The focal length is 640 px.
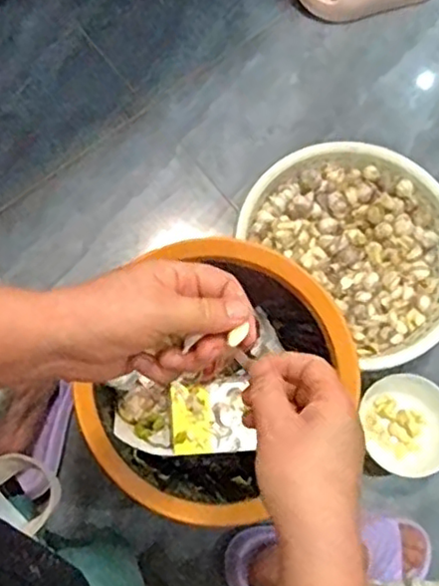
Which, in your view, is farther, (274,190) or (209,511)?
(274,190)

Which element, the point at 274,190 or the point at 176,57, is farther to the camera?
the point at 176,57

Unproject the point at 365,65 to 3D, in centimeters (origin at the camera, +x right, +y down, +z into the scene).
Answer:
(22.2, -35.0, 100.4)

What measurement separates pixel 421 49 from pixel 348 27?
0.117m

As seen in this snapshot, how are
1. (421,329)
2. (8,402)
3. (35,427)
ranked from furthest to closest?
1. (421,329)
2. (35,427)
3. (8,402)

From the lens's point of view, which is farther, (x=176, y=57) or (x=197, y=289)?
(x=176, y=57)

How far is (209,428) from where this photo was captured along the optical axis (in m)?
0.675

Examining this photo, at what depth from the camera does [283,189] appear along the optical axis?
0.851 m

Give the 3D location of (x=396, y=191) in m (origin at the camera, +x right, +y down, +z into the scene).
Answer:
(0.232, -0.134, 0.871)

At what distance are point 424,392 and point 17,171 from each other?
2.101 ft

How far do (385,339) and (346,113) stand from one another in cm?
35.9

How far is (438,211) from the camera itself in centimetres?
85.4

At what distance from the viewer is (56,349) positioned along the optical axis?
0.356 m

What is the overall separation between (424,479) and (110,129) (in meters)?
0.647

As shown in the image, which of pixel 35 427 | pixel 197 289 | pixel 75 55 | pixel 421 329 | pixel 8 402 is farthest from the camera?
pixel 75 55

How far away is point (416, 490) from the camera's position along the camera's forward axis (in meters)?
0.837

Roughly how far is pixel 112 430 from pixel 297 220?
0.381 metres

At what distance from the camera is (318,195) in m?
0.862

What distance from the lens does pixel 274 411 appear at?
1.246 ft

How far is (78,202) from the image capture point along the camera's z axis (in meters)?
0.916

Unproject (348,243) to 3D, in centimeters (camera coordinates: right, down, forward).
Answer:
(17.0, -6.6, 87.1)

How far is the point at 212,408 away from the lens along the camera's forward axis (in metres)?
0.679

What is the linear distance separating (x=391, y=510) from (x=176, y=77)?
680 millimetres
